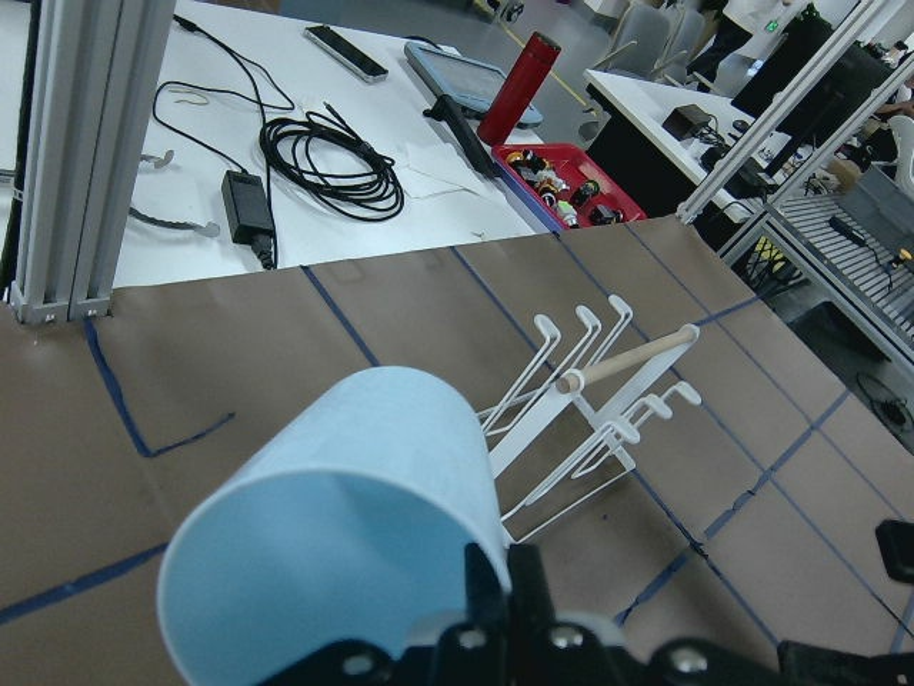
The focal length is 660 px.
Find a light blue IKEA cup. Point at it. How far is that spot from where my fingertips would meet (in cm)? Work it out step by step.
Where the fingertips would meet: at (512, 583), depth ≈ 16.0 cm
Light blue IKEA cup: at (334, 536), depth ≈ 20.0 cm
Ahead = object depth − fingertip depth = 20.0 − 16.0 = 4.0 cm
Right of the fingertips ≈ -5.0 cm
Down from the fingertips ≈ 0.0 cm
Total distance = √(ahead² + right² + down²) = √(4.0² + (-5.0)² + 0.0²) = 6.4 cm
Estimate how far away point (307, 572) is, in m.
0.190
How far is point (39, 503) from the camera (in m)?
0.441
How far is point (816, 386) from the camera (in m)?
1.183
